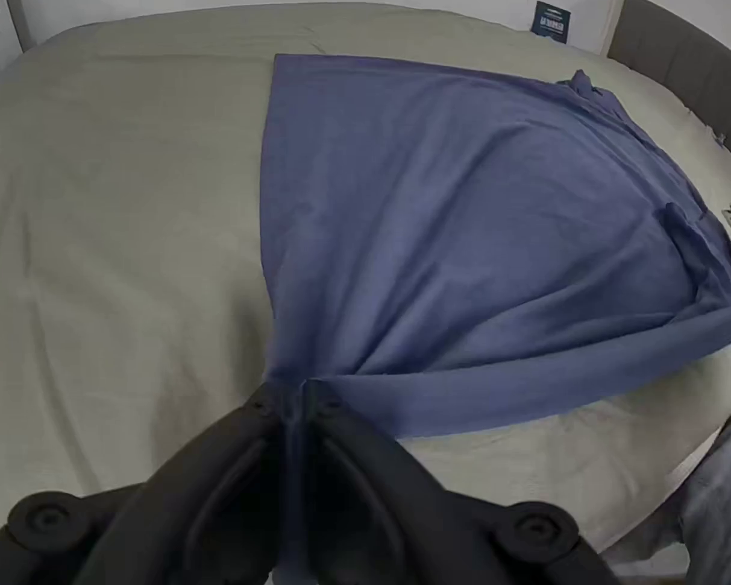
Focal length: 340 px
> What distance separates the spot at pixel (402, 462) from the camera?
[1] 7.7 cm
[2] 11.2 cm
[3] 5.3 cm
[1] 7.7 cm
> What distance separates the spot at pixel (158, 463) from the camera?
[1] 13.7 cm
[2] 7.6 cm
[1] 13.7 cm
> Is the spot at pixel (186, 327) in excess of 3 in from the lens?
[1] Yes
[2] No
[1] Yes
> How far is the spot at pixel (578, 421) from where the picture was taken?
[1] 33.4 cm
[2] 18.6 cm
[2] 18.6 cm
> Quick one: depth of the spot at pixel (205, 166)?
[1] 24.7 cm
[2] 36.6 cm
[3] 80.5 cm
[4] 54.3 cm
[1] 24.7 cm
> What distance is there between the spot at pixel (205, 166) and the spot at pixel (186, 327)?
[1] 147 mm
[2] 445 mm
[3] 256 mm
[1] 147 mm
